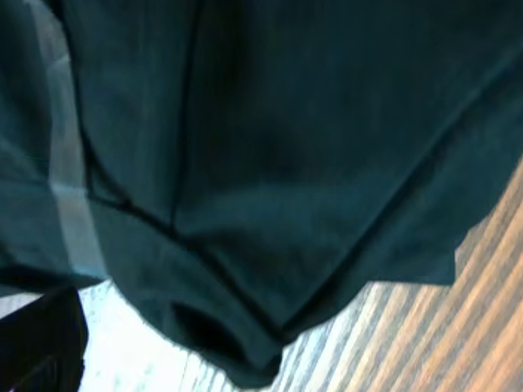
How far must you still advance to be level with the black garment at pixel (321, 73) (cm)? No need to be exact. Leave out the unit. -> 5
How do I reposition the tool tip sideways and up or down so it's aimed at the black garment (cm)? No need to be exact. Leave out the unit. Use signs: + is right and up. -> (0, 3)
